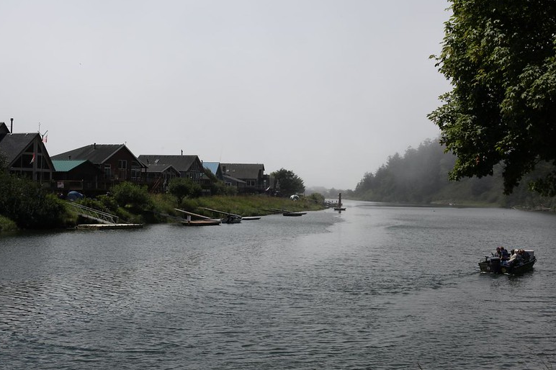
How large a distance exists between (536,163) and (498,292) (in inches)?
519

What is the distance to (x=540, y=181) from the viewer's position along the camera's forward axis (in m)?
19.1

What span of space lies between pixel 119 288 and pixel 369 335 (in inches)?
619

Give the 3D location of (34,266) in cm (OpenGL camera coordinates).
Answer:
(-1703, -573, -3593)

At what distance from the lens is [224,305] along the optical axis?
2603 centimetres

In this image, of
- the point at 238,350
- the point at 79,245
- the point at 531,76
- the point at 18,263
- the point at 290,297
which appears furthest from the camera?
the point at 79,245

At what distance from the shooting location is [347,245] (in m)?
56.5

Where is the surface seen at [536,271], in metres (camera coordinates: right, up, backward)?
(19.45, -6.52, -38.42)

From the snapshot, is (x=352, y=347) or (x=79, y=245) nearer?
(x=352, y=347)

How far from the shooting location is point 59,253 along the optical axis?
42.7m

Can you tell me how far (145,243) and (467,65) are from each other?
3983 cm

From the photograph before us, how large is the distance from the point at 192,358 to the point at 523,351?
480 inches

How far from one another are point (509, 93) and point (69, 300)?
73.8ft

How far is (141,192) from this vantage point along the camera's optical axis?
7575 cm

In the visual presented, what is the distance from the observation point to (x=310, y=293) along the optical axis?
2945 centimetres

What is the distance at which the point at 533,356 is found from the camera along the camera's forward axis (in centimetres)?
1848

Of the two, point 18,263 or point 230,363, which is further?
point 18,263

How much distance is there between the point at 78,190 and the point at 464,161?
6972 cm

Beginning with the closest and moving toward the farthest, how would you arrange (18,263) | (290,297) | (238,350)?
(238,350) → (290,297) → (18,263)

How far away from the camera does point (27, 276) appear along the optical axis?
3224cm

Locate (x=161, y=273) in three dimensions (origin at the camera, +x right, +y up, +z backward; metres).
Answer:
(-8.06, -6.12, -35.53)

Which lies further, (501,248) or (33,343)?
(501,248)

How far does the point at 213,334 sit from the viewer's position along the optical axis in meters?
21.1
